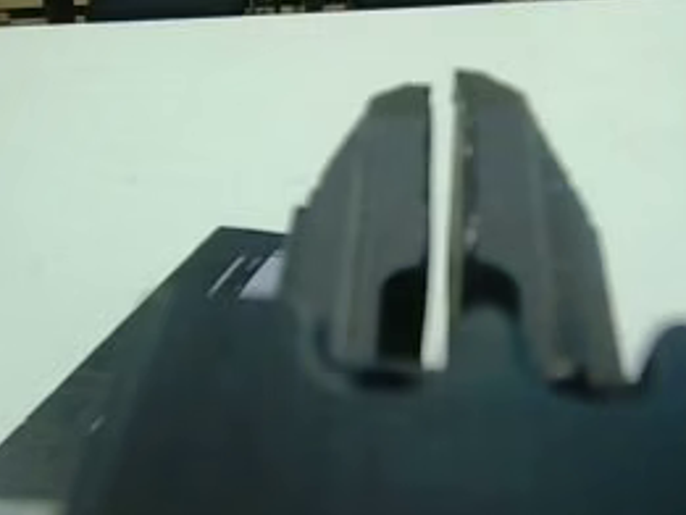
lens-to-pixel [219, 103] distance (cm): 43.3
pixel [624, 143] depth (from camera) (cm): 35.8
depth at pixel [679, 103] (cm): 40.6
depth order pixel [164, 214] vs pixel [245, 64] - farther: pixel [245, 64]
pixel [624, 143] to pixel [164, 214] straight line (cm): 21.3
